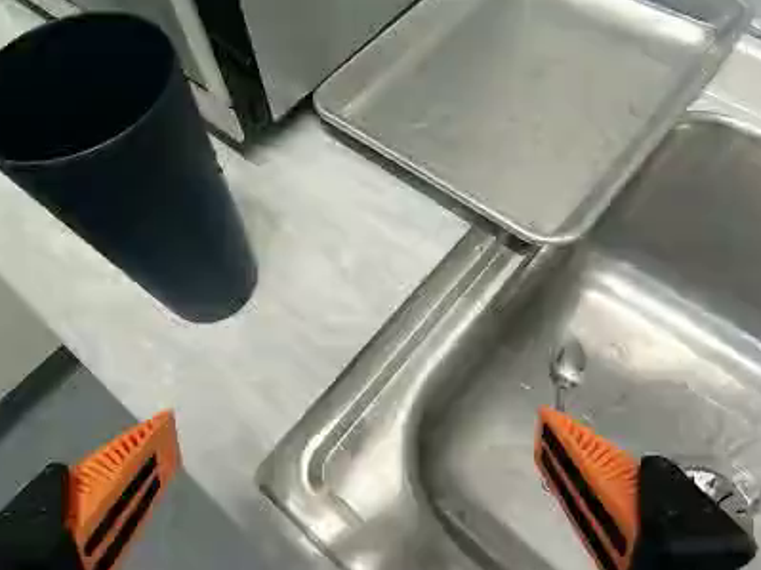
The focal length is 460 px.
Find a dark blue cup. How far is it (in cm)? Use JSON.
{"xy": [138, 174], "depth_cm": 18.8}
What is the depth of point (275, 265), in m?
0.342
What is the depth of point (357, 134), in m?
0.355
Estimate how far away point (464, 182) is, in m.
0.348
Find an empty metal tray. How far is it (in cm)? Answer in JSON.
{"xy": [525, 79], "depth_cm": 39.0}
